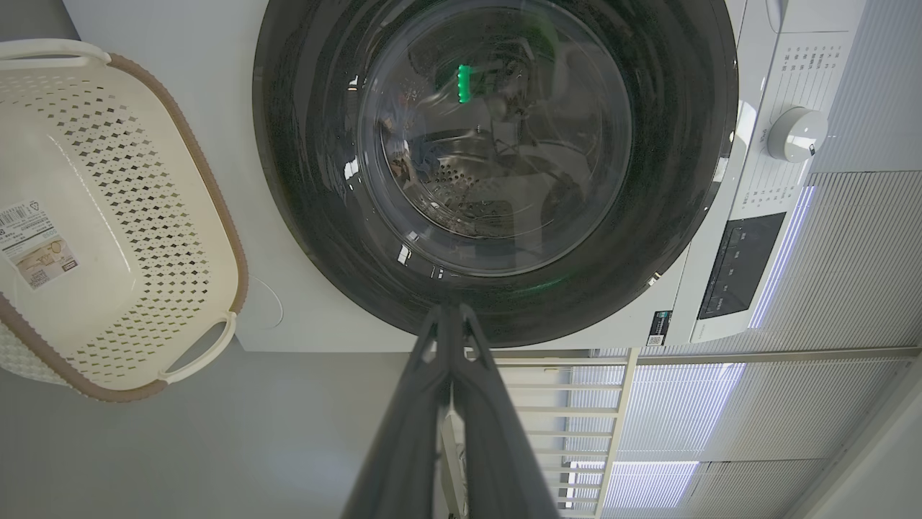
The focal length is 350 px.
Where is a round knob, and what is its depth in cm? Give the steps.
Location: (796, 133)
Edges: (790, 161), (804, 108)
Span in the image = sqrt((804 - 790)^2 + (161 - 108)^2) = 55 px
Actual span ≈ 4.8 cm
Depth = focal length * actual span / span in the image = 350 * 4.8 / 55 = 30.5 cm
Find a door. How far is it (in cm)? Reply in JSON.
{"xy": [497, 166], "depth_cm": 41.4}
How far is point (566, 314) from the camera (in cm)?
41.6
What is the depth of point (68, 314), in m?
0.353
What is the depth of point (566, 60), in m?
0.346
